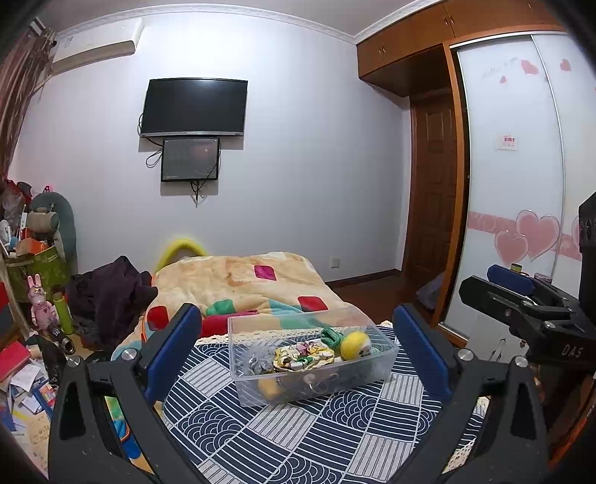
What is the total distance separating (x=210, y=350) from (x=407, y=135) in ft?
8.407

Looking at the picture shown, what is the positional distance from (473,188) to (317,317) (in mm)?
1241

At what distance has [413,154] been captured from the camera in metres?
2.079

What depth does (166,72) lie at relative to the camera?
3.681 ft

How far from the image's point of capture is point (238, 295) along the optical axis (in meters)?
0.733

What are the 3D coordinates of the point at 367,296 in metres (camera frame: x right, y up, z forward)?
(0.627, -0.496, 2.001)

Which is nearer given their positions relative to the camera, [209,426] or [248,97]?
[209,426]

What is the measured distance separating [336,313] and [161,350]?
441 mm

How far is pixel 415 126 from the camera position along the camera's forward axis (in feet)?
6.517

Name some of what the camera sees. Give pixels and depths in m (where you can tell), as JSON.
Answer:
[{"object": "yellow round plush toy", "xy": [354, 344], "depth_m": 0.298}, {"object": "patchwork blanket", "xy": [241, 282], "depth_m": 0.810}, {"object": "clear plastic box", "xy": [237, 337]}, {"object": "blue-and-white patterned cloth", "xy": [297, 429], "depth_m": 0.237}, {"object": "wardrobe", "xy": [515, 165]}]

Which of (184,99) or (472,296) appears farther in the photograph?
(184,99)

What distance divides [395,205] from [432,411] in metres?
2.289

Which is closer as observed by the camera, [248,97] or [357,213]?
[248,97]

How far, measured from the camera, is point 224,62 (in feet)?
4.196

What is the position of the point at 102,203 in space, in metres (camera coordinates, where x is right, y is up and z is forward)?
(-1.352, 0.262, 1.160)

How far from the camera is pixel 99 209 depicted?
3.804 feet

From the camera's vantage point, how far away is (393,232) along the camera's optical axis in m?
2.351

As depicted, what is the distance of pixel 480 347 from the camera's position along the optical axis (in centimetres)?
70.0
